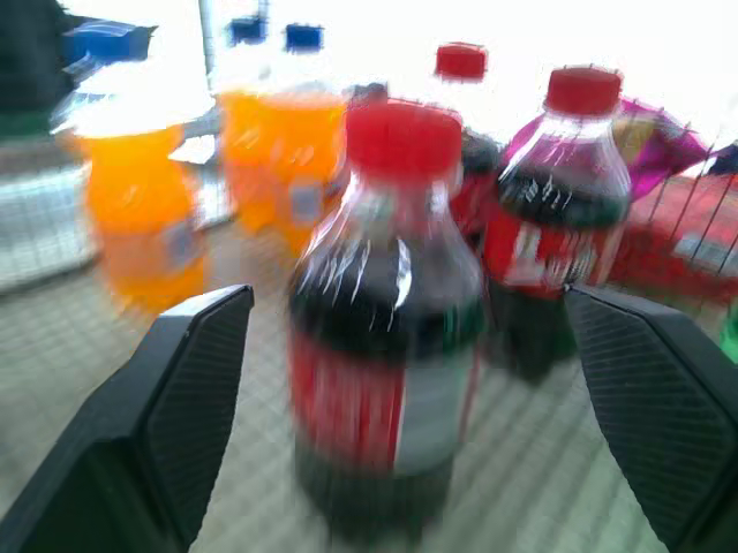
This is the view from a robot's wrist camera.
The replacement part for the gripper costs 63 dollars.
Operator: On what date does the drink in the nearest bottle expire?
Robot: The photo cannot tell.
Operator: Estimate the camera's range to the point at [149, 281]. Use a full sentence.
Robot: From where the picture was taken, the point at [149, 281] is about 10.7 in away.
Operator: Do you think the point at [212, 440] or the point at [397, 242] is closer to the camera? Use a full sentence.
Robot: In the depth comparison of the point at [212, 440] and the point at [397, 242], the closer one is the point at [212, 440].
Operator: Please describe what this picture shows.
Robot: The picture shows a blurry view of several plastic bottles of dark and orange drinks, with two dark gripper jaws in the foreground on either side of a bottle with a red cap.
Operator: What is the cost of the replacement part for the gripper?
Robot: The replacement part costs 63 dollars.
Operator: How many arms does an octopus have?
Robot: Eight arms.
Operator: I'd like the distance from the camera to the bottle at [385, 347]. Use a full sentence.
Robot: The camera sees the bottle at [385, 347] at a depth of 5.3 in.
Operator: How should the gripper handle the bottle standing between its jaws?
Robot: It should grasp the bottle firmly but gently around its body and keep it upright while lifting.
